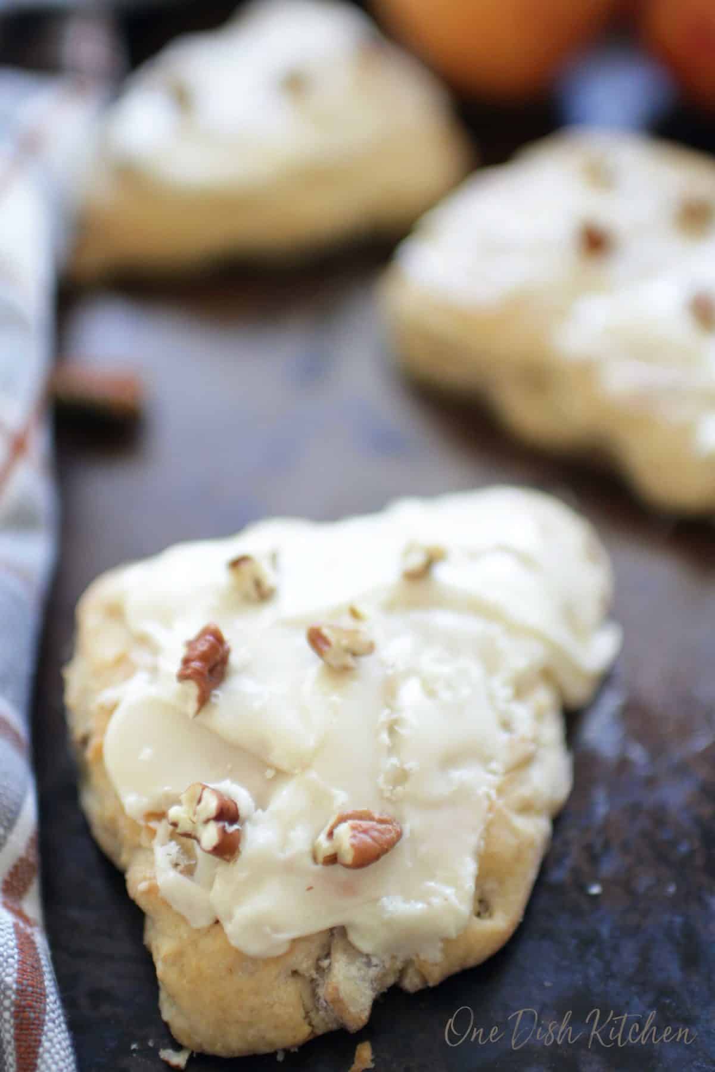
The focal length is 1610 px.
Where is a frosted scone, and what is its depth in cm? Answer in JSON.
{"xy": [336, 750], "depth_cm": 24.3}
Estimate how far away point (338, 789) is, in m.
0.240
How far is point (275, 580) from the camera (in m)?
0.267
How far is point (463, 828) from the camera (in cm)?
24.3
